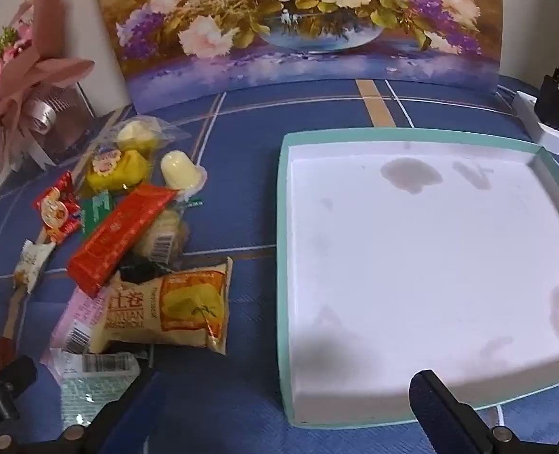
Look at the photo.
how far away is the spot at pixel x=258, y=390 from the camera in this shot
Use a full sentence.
Seen from the camera, the spot at pixel x=258, y=390 lies at a depth of 15.8 centimeters.
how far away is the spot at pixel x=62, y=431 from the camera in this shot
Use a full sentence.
Seen from the camera, the spot at pixel x=62, y=431 lies at a depth of 14.7 centimeters.
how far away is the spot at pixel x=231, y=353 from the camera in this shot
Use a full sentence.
Seen from the camera, the spot at pixel x=231, y=353 lies at a depth of 17.6 centimeters.
